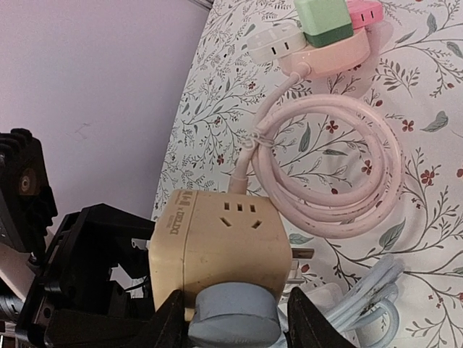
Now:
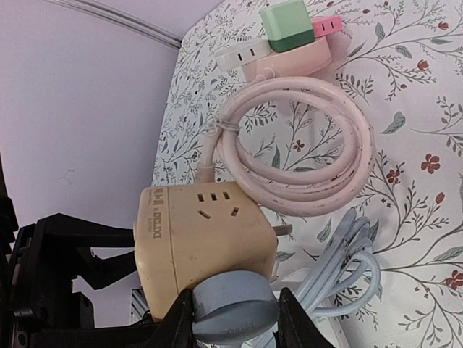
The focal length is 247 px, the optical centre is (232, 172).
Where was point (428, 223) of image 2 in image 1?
[454, 233]
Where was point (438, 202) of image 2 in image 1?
out of view
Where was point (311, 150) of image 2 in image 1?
[345, 134]
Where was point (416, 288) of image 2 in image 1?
[430, 297]
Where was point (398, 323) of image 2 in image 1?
[405, 328]
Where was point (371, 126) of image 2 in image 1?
[412, 120]
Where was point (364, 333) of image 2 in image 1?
[370, 332]
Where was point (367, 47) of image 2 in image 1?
[416, 37]
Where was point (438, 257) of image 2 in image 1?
[457, 270]
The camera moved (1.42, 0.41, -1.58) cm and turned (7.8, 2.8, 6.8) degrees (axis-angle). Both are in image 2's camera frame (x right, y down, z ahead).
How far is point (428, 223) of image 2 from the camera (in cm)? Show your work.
Match in image 1: (454, 233)
Lens distortion: too large to triangulate
Depth ~ 15.1 cm
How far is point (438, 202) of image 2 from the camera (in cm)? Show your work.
Match in image 1: out of view, so can't triangulate
Depth ~ 14.8 cm
